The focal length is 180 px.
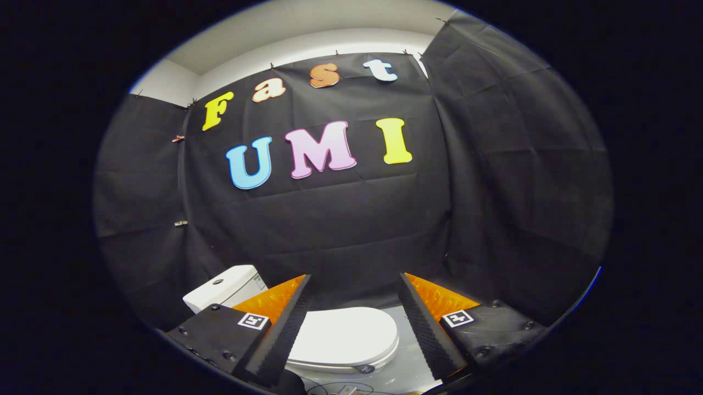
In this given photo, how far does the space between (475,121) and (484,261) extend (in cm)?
85.7

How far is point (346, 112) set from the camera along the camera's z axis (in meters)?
0.931

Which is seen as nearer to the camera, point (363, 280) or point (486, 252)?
point (486, 252)

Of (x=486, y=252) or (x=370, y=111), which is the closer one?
(x=486, y=252)

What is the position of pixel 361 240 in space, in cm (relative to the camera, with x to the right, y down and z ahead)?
(2.2, 22.5, 96.7)

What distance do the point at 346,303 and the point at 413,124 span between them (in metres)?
1.345

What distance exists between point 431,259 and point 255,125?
59.58 inches

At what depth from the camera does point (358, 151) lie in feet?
3.054

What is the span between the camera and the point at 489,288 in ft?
2.299

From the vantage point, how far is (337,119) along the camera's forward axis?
0.931m

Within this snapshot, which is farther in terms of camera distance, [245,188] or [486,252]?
[245,188]

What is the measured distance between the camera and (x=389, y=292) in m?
1.020

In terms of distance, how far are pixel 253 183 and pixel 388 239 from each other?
2.839ft

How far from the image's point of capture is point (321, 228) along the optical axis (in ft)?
3.118

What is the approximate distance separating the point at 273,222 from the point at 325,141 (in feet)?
1.959

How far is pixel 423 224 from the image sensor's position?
97.6 cm

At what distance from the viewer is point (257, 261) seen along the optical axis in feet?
3.164

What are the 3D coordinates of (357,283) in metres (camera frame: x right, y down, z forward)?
(0.004, 0.554, 1.002)

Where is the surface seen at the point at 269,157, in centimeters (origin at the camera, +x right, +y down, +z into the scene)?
(-51.2, -31.9, 93.0)

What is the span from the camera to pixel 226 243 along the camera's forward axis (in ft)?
3.115

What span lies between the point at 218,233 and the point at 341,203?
34.89 inches
